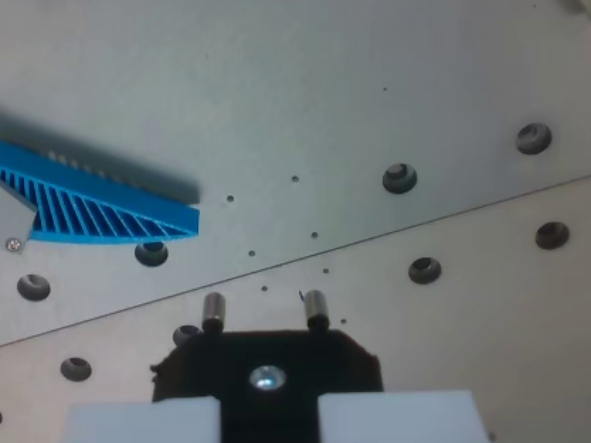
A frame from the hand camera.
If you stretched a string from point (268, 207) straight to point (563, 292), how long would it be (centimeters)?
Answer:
17.8
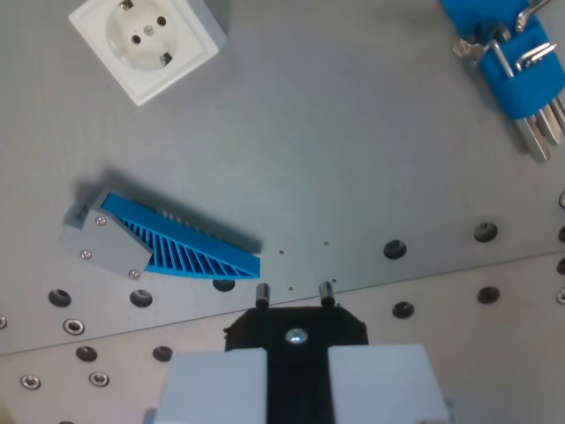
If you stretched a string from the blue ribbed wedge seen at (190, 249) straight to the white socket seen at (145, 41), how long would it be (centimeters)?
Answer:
14.7
